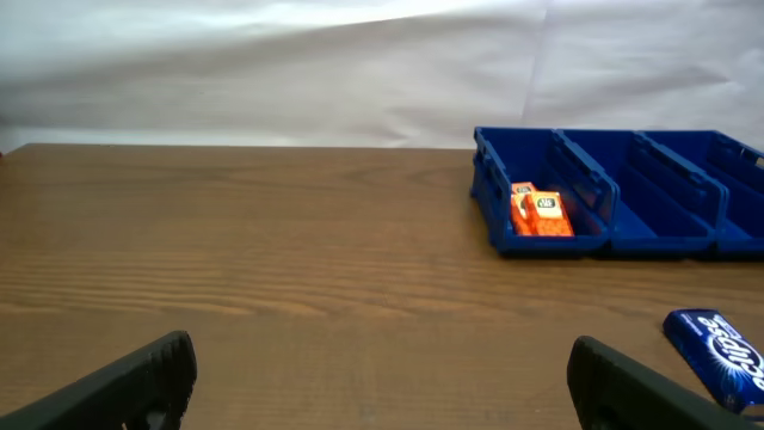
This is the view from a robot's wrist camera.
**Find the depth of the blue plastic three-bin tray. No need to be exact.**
It's 0.41 meters away.

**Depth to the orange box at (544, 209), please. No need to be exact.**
About 0.39 meters.

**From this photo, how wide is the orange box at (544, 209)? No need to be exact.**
0.04 meters, roughly.

